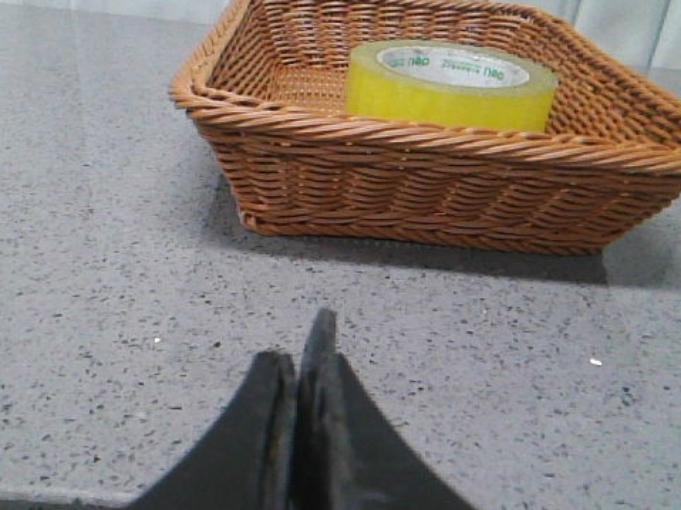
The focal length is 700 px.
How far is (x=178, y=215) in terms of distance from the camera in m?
0.331

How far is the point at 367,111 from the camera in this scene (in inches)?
14.11

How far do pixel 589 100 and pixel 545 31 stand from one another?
0.128 meters

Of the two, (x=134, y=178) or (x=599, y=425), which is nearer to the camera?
(x=599, y=425)

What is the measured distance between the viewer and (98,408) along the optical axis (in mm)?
212

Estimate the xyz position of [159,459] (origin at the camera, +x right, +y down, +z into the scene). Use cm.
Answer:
(-5.1, 5.8, 19.7)

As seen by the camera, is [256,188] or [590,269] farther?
[590,269]

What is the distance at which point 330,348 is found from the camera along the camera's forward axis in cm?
11.2

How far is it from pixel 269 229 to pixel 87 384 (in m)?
0.122

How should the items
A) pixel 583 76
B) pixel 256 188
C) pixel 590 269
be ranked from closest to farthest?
pixel 256 188
pixel 590 269
pixel 583 76

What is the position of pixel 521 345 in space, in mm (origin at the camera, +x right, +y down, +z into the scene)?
(68, 34, 268)

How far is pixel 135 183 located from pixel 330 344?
27.1 centimetres

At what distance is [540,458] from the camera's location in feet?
0.710

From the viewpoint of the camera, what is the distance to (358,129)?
10.51 inches

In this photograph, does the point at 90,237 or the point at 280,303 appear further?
the point at 90,237

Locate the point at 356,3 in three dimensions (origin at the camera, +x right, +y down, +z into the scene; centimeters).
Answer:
(1.2, -20.2, 56.1)

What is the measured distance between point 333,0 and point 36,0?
36.1 centimetres

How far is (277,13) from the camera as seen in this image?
1.824 ft

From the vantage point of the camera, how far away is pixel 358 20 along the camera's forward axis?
56.3 centimetres

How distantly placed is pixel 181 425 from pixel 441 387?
8.8 centimetres

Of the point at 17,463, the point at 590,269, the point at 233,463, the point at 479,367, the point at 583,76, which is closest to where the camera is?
the point at 233,463

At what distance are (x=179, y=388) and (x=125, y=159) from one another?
201 millimetres

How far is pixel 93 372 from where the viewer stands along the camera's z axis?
225 millimetres
